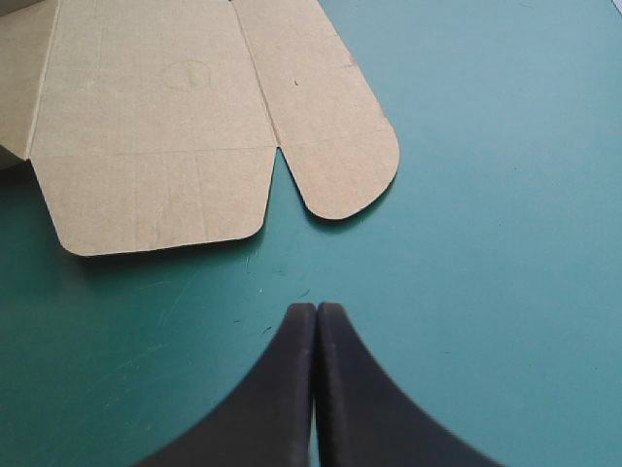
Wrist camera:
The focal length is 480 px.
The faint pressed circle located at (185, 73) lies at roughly 45.2cm from the camera.
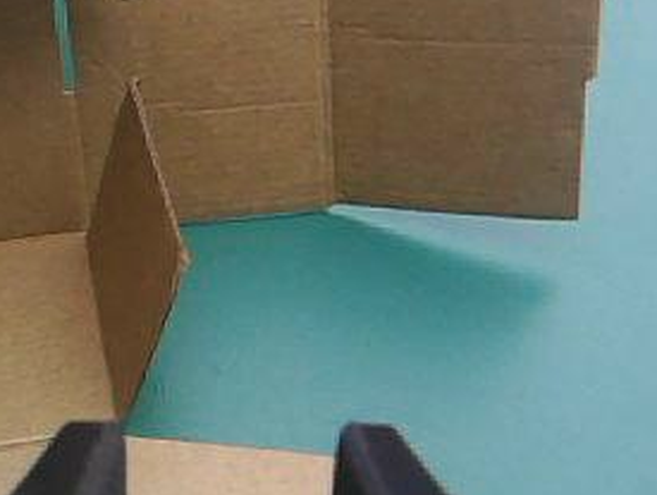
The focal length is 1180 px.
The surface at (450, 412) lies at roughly 44.1cm from the camera.
